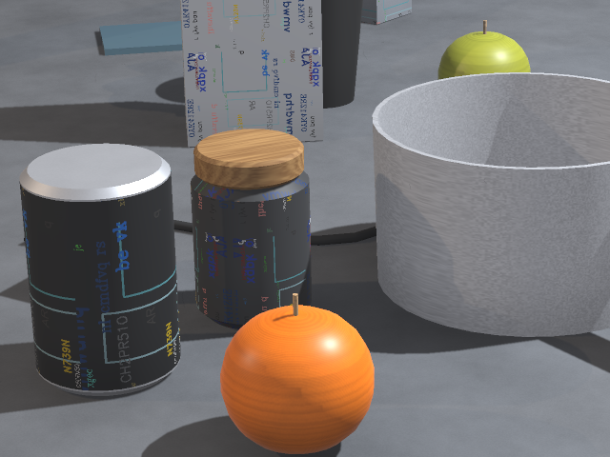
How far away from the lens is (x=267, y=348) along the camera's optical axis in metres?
0.759

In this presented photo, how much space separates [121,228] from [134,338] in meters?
0.059

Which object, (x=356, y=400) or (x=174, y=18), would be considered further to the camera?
(x=174, y=18)

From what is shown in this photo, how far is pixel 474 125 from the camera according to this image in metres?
1.024

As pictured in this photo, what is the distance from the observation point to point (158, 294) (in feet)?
2.750

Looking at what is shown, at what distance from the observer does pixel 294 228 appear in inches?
35.33

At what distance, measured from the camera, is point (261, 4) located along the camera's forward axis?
115.9 centimetres

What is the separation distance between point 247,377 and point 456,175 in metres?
0.182

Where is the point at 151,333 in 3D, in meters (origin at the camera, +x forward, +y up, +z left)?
(0.841, -0.052, 0.076)

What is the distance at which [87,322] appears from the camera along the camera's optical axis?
82.7 cm

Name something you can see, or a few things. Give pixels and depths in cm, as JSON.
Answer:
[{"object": "can", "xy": [101, 268], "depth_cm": 81.7}]

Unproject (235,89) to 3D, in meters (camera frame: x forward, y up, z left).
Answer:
(1.180, 0.097, 0.048)

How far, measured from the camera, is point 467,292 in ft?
2.948

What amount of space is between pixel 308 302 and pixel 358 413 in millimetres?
161

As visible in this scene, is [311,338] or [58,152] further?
[58,152]

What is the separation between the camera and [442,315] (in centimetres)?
91.3

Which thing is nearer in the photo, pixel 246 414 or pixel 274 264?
pixel 246 414

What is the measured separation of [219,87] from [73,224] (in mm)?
385
